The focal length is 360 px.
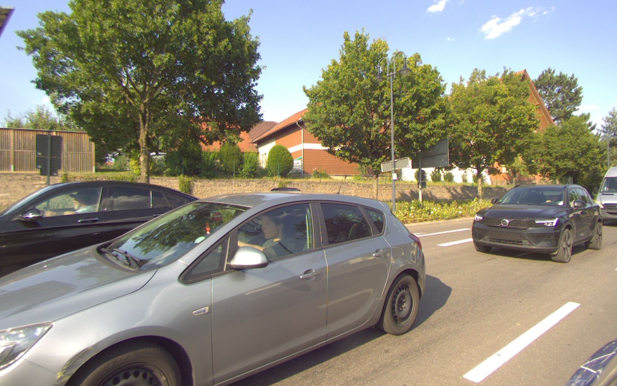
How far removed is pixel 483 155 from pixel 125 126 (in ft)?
75.0

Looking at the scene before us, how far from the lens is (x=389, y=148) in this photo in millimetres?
18857

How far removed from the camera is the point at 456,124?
21998 mm

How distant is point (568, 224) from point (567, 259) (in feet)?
2.33

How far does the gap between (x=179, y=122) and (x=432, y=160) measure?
46.9 ft

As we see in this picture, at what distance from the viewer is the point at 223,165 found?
25.6m

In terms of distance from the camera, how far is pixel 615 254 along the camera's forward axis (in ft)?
26.7

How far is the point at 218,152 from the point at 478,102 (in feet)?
56.7

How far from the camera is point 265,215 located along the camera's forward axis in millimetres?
2917

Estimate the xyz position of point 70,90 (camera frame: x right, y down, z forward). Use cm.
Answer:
(-697, -287, 1037)

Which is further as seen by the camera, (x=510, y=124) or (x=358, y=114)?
(x=510, y=124)

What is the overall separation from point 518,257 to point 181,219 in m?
7.32

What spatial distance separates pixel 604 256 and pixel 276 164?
20995mm

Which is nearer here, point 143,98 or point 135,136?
point 143,98

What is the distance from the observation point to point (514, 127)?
21.3 meters

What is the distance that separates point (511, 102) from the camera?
21.1 meters

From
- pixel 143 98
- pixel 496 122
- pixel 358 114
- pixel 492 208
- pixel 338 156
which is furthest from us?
pixel 496 122

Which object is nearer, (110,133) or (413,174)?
(110,133)

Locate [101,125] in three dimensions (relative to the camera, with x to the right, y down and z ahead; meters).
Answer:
(-6.21, -1.95, 10.64)

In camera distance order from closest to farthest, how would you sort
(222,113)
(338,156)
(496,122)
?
1. (222,113)
2. (338,156)
3. (496,122)

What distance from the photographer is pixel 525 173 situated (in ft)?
120

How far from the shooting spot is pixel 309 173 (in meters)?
30.6

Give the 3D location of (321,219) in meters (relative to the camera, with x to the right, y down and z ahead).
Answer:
(0.11, 0.22, 3.18)
